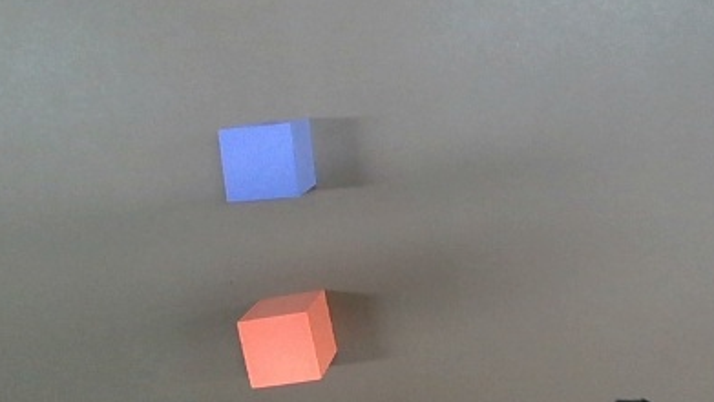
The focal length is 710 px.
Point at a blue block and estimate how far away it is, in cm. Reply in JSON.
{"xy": [269, 161], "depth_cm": 56.7}
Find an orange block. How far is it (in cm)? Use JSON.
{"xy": [285, 331], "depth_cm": 58.7}
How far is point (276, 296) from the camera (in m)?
0.646
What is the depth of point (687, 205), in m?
0.611
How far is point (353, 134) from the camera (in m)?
0.622
